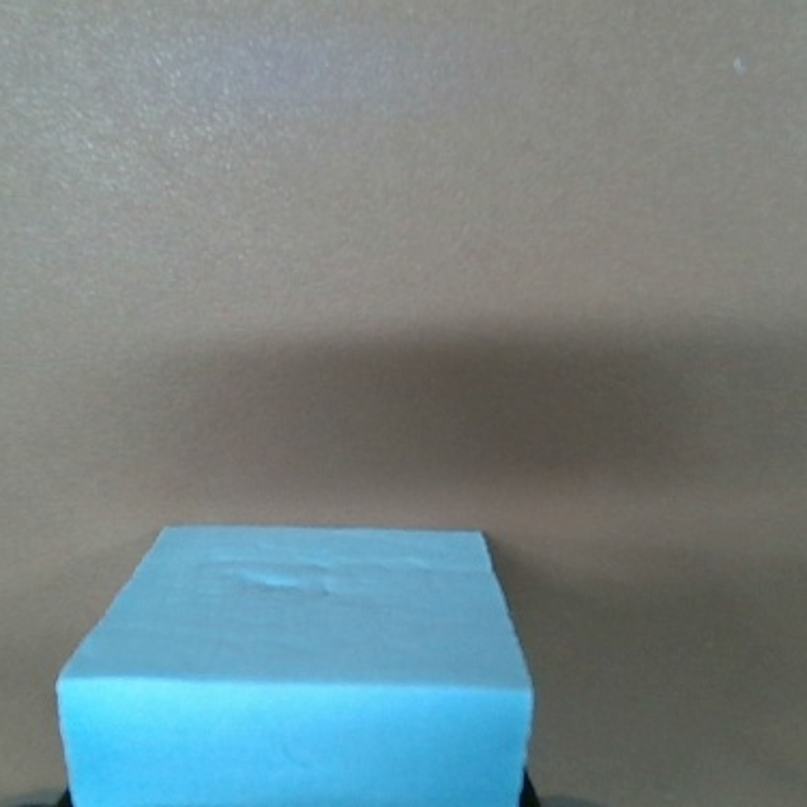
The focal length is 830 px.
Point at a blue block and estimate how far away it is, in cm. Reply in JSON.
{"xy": [295, 707], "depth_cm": 10.3}
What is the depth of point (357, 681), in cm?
10.3
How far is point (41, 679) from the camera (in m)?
0.17
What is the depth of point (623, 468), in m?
0.16
